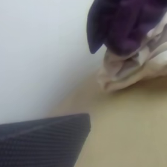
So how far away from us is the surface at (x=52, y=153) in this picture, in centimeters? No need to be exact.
The depth is 8cm.
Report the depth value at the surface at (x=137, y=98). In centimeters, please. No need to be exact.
I'd say 33cm.
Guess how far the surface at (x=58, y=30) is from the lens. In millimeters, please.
That's 650mm.
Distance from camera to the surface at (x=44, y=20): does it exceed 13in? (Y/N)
Y
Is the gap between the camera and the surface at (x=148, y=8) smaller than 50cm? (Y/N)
Y
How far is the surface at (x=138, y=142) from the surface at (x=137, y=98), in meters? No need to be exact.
They're about 0.09m apart.
